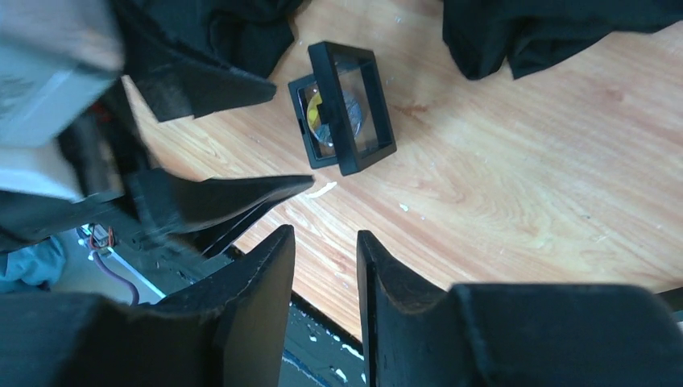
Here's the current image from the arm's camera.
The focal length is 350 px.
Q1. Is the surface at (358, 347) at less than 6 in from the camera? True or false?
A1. False.

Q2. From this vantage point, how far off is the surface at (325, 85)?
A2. About 6.8 in.

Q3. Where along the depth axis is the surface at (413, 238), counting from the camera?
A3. About 10.4 in.

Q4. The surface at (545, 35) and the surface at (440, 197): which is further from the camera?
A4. The surface at (440, 197).

